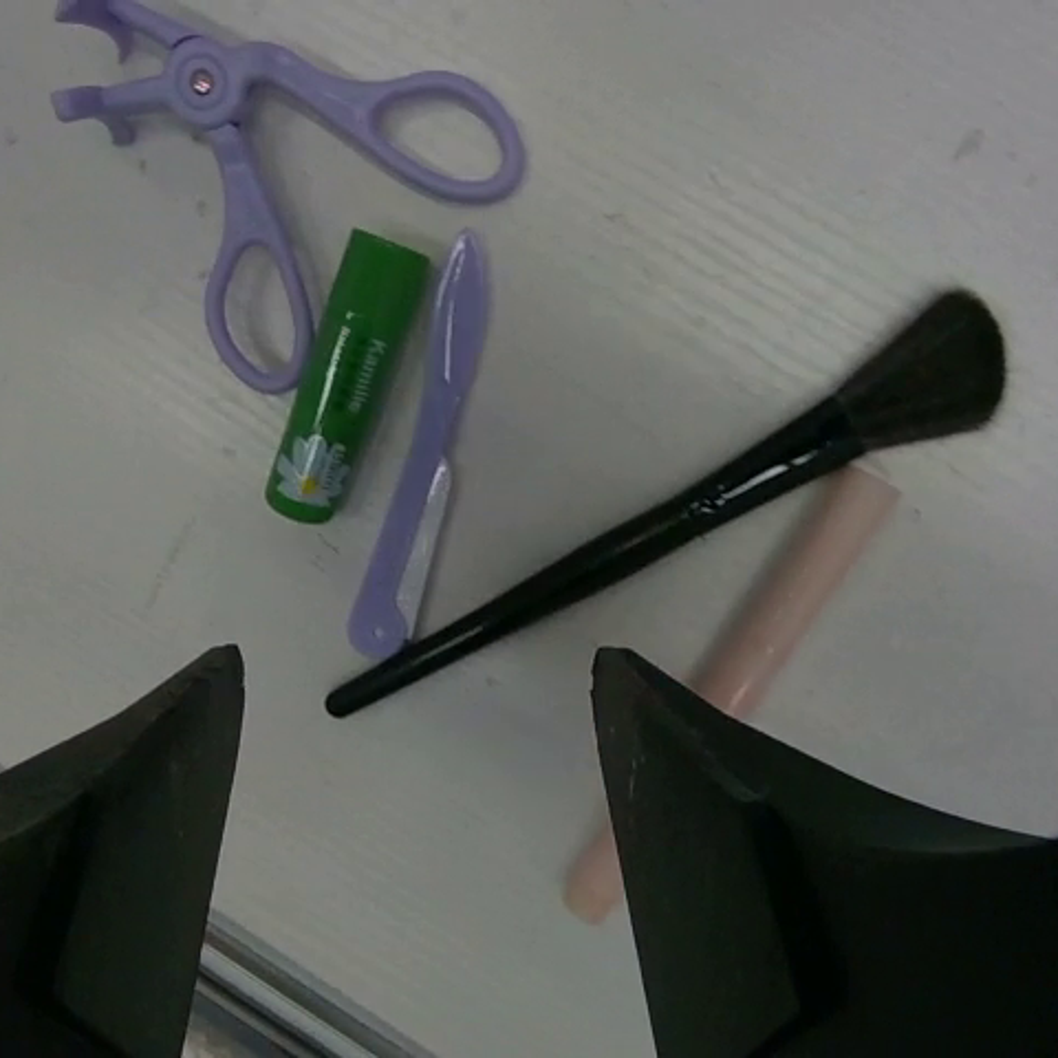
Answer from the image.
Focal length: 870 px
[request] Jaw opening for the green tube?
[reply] 1.7 centimetres
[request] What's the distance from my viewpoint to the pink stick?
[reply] 20.2 centimetres
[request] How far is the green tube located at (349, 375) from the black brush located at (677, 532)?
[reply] 8.3 centimetres
